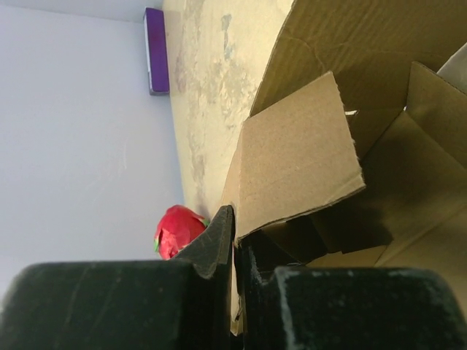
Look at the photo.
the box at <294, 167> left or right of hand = right
